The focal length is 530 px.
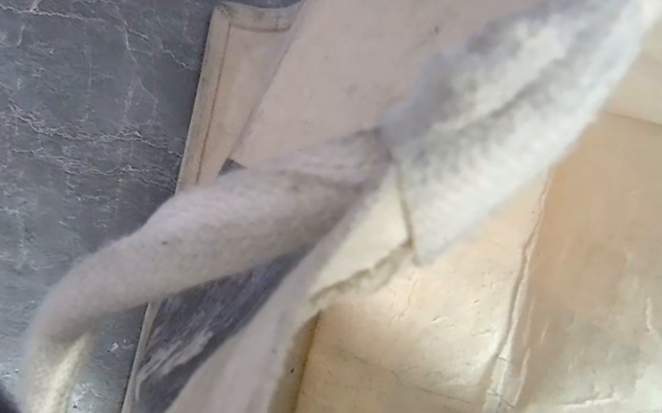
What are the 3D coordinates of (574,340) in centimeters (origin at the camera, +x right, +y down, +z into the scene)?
(11.8, 6.6, 30.8)

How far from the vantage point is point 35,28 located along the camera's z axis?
27.7 centimetres

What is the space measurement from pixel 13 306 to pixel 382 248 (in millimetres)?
279

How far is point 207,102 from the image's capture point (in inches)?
12.92

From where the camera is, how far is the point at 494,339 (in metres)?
0.315

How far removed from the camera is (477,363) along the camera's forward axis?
1.030 ft

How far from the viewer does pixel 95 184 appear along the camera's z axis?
0.296 meters

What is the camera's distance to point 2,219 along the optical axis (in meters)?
0.270

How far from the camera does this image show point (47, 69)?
28.1 cm

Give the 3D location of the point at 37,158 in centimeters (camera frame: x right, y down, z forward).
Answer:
(-16.9, -2.7, 27.9)

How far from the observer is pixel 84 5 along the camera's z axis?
0.951ft

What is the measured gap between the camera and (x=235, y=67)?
335 millimetres

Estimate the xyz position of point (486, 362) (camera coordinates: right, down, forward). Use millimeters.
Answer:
(79, 80, 314)
